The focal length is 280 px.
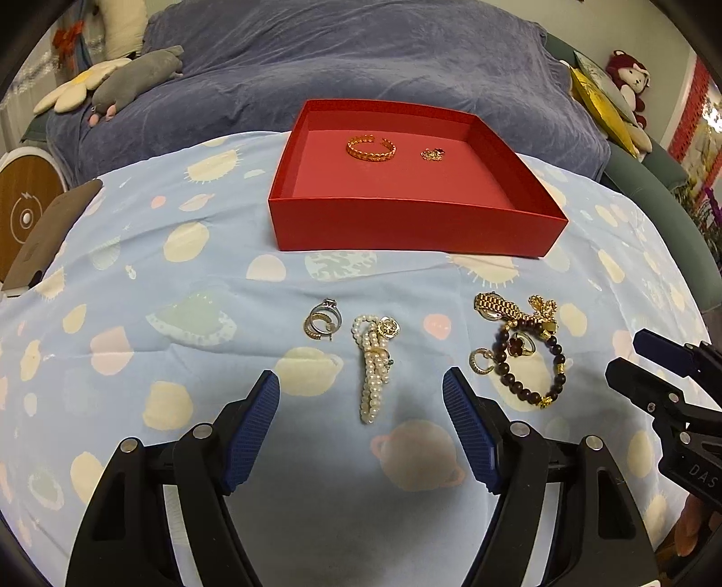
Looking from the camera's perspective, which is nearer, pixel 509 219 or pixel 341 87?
pixel 509 219

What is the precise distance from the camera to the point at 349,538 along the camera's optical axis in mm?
105

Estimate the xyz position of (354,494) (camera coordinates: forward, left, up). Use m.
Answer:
(0.119, 0.004, -0.097)

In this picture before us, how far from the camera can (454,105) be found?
635mm

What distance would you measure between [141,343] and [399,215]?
0.200 metres

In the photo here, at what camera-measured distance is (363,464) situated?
0.128 meters

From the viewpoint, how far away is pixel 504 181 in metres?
0.275

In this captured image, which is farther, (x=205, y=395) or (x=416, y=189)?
(x=416, y=189)

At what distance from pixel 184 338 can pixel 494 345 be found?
0.203 m

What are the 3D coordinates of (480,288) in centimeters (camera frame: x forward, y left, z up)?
(19.9, -9.0, 1.2)

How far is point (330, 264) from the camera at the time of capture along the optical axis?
0.652ft

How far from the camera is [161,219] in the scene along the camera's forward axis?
0.706ft

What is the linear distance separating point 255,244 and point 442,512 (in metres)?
0.221

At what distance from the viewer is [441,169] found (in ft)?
0.957

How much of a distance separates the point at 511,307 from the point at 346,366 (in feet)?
0.415

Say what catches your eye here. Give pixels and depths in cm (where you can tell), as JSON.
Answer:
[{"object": "red tray", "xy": [407, 226], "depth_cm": 19.1}, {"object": "pearl strand", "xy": [373, 367]}, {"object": "table cloth", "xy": [202, 290], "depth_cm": 17.4}, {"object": "gold cuff", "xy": [370, 148], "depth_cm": 30.4}, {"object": "small charm", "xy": [432, 155], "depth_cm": 30.7}, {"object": "blue throw", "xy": [361, 58]}]

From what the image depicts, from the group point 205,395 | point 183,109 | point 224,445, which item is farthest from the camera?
point 183,109

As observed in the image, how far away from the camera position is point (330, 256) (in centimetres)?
20.2
